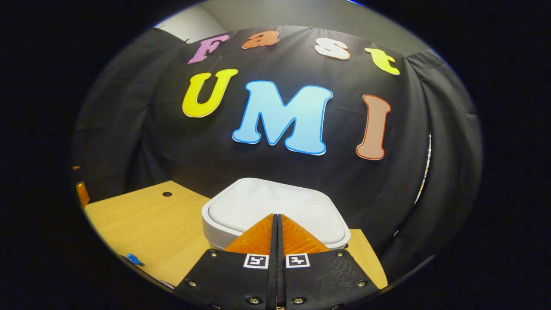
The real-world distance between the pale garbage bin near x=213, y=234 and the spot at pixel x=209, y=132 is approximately 518 millimeters.
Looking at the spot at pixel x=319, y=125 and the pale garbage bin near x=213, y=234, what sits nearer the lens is the pale garbage bin near x=213, y=234.
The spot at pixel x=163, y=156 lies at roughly 618 millimeters from the camera.
